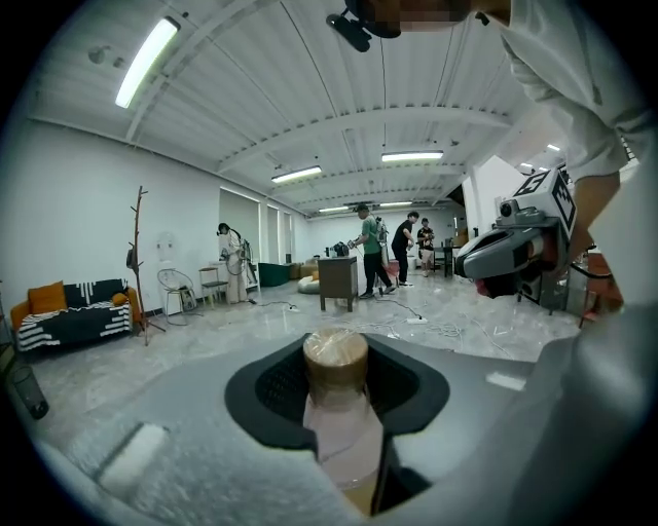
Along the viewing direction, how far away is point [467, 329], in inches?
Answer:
47.6 inches
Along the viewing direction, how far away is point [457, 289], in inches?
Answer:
102.0 inches
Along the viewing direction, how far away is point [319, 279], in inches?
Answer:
87.7 inches
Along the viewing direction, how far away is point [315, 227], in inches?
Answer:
224.6 inches
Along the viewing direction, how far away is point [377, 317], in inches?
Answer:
72.1 inches
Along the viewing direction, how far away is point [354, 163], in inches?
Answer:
129.5 inches
